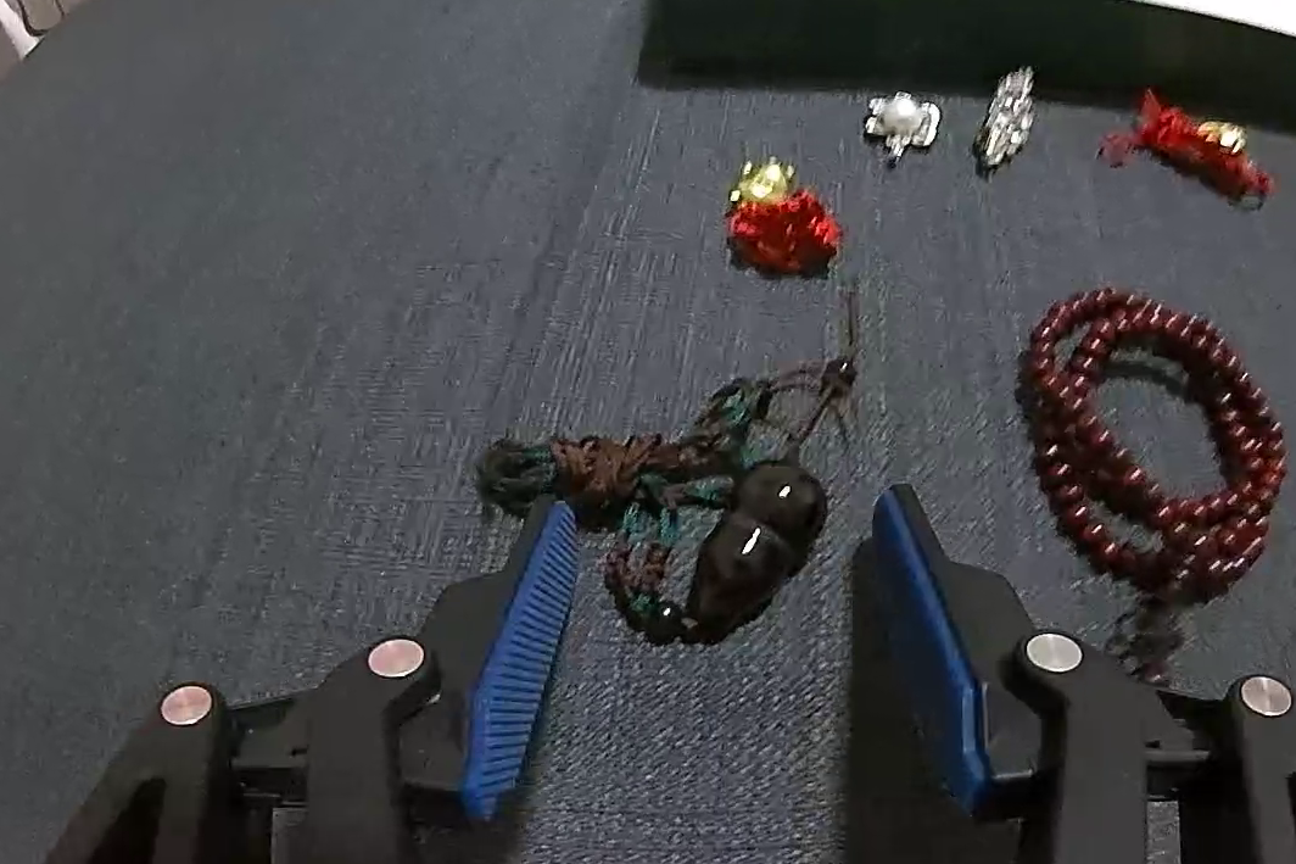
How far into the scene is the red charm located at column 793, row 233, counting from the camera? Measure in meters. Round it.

0.16 m.

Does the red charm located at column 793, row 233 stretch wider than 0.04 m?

No.

